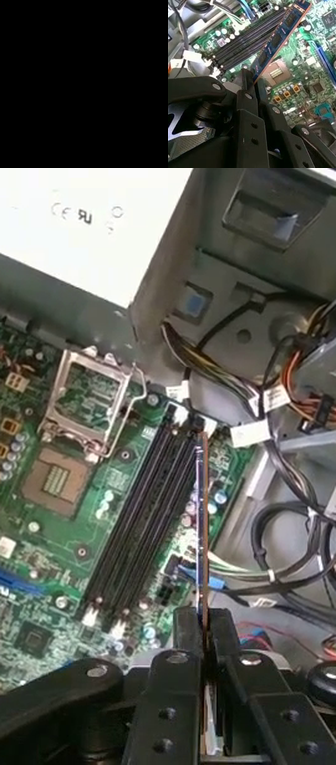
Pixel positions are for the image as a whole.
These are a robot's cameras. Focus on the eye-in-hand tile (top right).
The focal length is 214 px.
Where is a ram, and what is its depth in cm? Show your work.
Position in the image: (281, 33)
Edges: (253, 74), (304, 0)
Size in pixels = √((304 − 253)² + (74 − 0)²) = 90 px
True size ≈ 5.8 cm
Depth = focal length × true size / size in pixels = 214 × 5.8 / 90 = 13.8 cm
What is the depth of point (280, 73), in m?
0.357
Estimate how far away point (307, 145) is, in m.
0.105
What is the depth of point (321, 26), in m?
0.316
